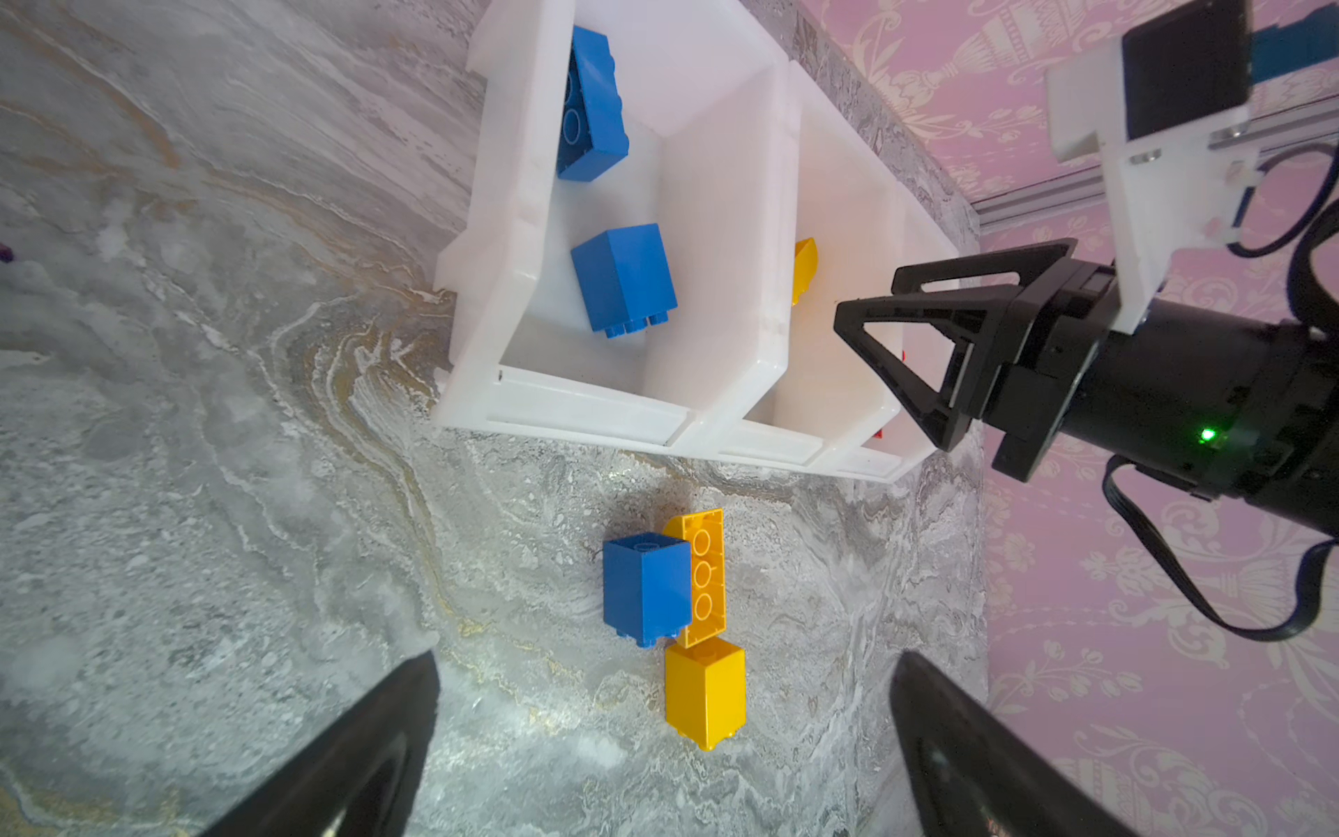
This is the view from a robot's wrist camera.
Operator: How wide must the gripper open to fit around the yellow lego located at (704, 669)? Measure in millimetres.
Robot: Probably around 43 millimeters.
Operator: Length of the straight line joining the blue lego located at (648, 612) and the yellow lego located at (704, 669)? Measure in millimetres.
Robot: Best guess: 53 millimeters.
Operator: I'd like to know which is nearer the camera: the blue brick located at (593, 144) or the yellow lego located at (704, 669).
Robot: It looks like the blue brick is nearer.
